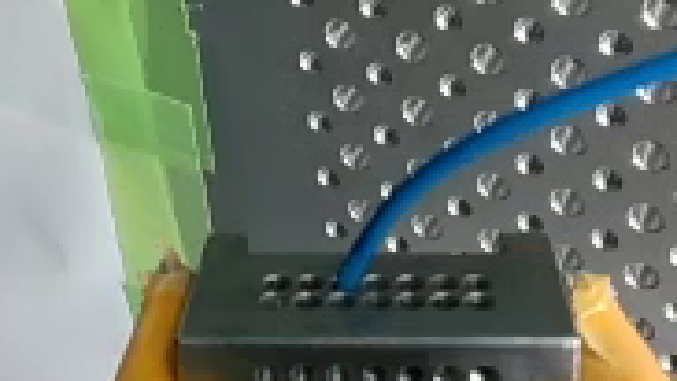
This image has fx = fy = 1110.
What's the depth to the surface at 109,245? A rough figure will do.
From the viewpoint of this photo, the surface at 109,245 is 392 mm away.
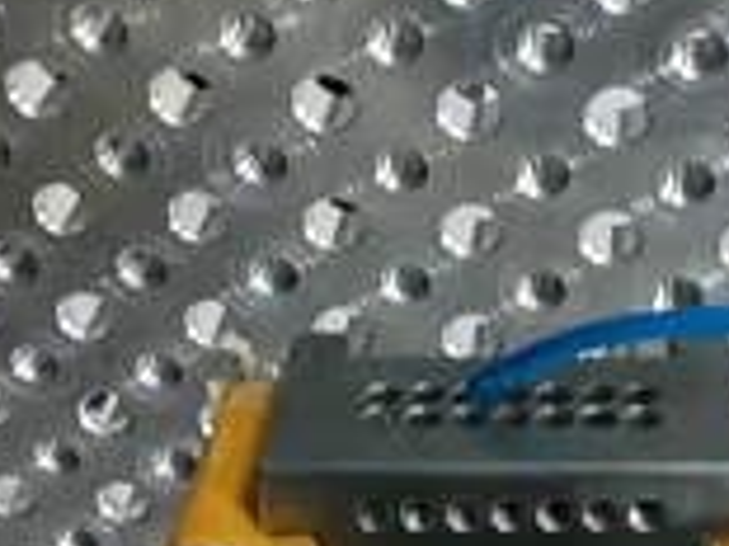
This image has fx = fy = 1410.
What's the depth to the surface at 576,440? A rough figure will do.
From the viewpoint of this photo, the surface at 576,440 is 116 mm away.
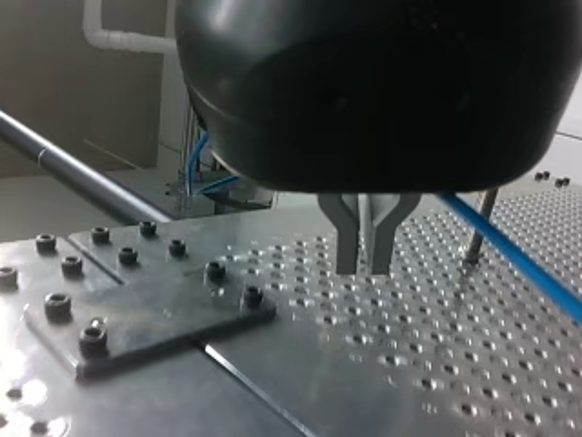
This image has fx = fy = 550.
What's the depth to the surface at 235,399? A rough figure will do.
From the viewpoint of this photo, the surface at 235,399 is 206 mm away.
